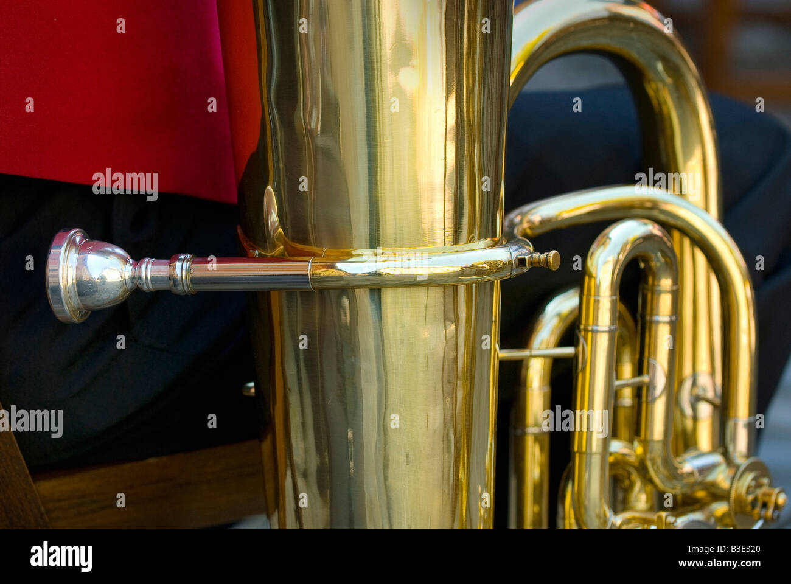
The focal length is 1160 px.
Input: How wide should I open the fingers to get around the curved brass tubing seen at (605, 340) (centimeters)? Tell me briefly.
Output: Somewhere near 4.6 centimeters.
Input: Find the real distance, not the image one, between the silver leadpipe seen at (189, 272) and the curved brass tubing seen at (605, 340). [centimeters] Tell me briefly.
Output: ~20.8 centimeters
Input: Need to know how long the silver leadpipe seen at (189, 272) is before moving on. [centimeters] Answer in a sentence.
Output: It's 20.3 centimeters long.
